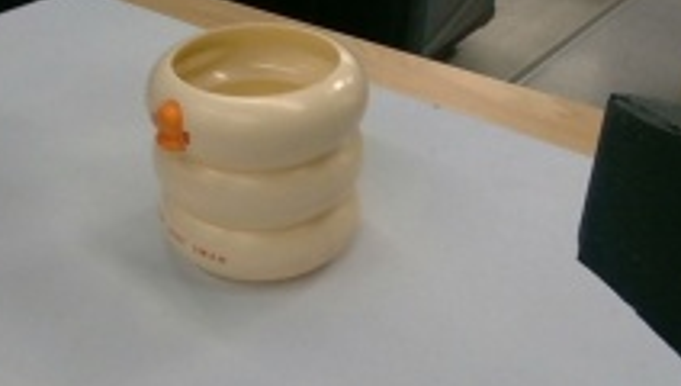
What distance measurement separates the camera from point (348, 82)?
12.06 inches

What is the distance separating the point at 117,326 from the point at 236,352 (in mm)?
56

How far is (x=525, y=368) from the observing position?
1.018 ft

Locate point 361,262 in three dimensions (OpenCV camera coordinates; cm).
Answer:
(0.9, 3.4, 35.7)

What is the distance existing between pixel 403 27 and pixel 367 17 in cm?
9.4

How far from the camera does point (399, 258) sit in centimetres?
36.1

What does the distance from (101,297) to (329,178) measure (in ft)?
0.400

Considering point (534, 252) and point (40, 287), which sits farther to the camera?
point (534, 252)

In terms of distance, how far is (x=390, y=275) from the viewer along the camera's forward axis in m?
0.350

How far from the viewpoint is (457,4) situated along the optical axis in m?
2.013

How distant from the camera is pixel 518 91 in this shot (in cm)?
54.7

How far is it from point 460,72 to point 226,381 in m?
0.360

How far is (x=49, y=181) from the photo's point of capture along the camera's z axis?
395 mm

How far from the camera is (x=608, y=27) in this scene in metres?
2.394

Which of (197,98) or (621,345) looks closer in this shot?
(197,98)

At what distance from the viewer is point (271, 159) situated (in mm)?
294

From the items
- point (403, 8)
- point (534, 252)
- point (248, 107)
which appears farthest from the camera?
point (403, 8)

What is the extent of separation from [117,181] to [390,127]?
178 millimetres

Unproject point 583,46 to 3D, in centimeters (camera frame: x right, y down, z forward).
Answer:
(73.0, -45.4, 226.6)

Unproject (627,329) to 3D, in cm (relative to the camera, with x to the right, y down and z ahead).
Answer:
(12.2, 5.8, 33.3)

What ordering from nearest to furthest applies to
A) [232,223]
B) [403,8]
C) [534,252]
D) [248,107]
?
1. [248,107]
2. [232,223]
3. [534,252]
4. [403,8]

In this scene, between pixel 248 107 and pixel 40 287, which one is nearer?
pixel 248 107
